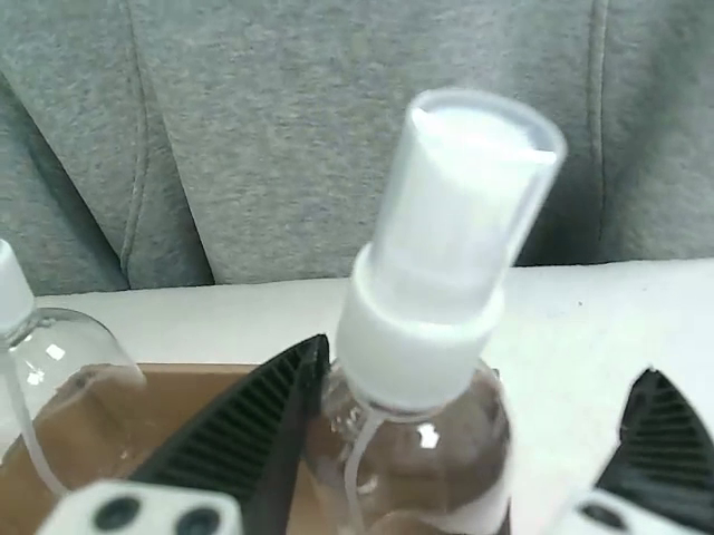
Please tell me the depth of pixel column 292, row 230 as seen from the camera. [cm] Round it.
26 centimeters

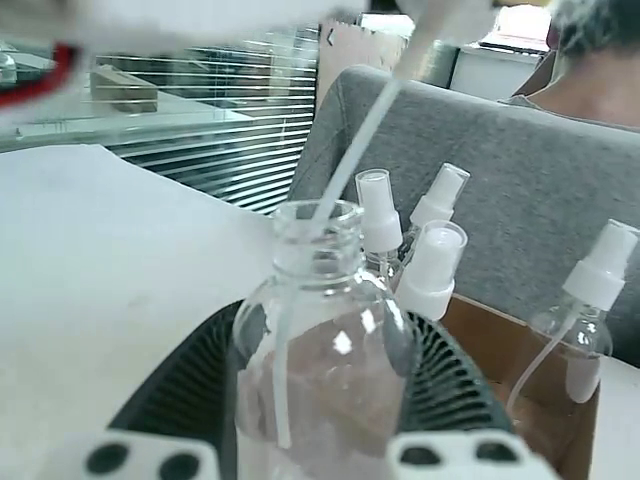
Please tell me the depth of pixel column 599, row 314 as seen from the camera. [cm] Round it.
22 centimeters

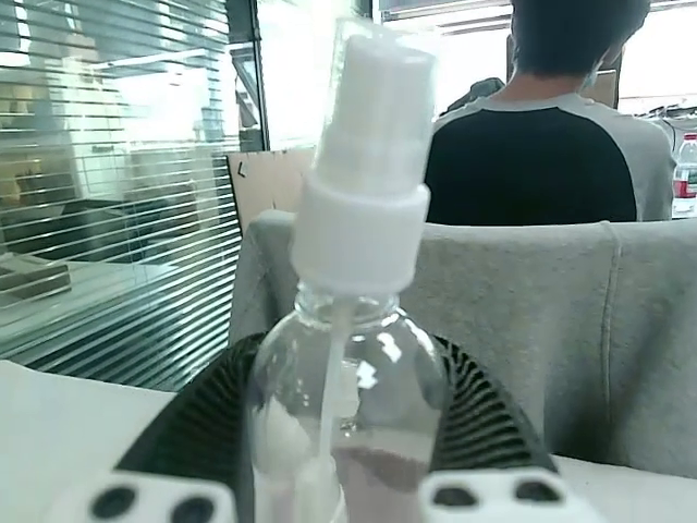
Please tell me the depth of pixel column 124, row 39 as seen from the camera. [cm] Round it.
124 centimeters

